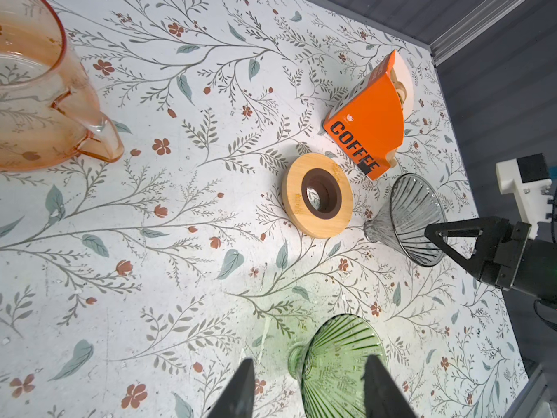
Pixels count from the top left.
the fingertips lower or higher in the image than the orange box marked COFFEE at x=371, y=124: Lower.
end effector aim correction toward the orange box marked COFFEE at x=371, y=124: 9 cm to the right; 2 cm up.
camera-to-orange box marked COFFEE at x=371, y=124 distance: 36 cm.
